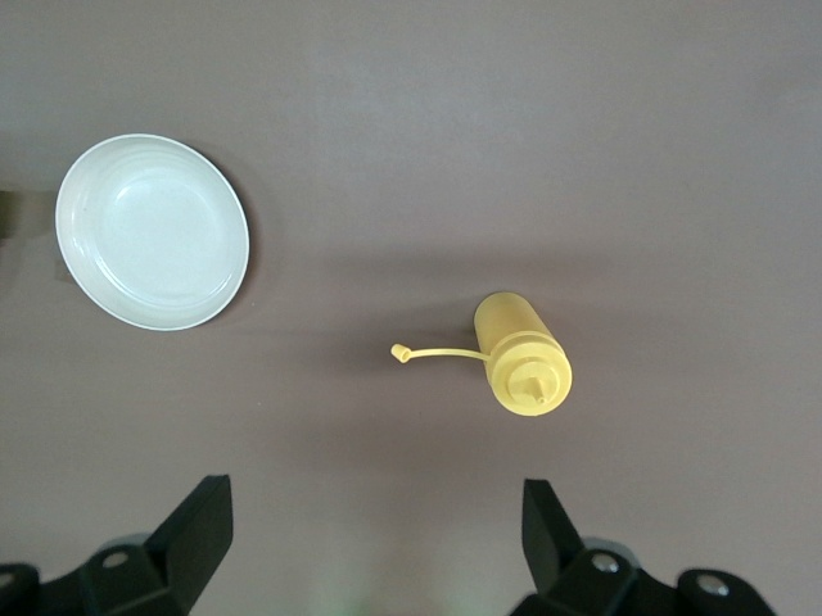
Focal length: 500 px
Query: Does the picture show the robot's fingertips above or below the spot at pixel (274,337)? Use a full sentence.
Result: In the picture, the robot's fingertips are below the spot at pixel (274,337).
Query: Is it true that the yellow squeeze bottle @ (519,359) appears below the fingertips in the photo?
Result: No.
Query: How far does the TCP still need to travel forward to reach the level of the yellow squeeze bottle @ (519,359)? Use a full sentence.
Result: Looking down the gripper's axis, the fingertips are behind the yellow squeeze bottle @ (519,359) by 0.188 m.
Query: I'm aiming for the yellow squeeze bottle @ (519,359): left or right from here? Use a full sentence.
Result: The lateral correction needed for the yellow squeeze bottle @ (519,359) is to the right.
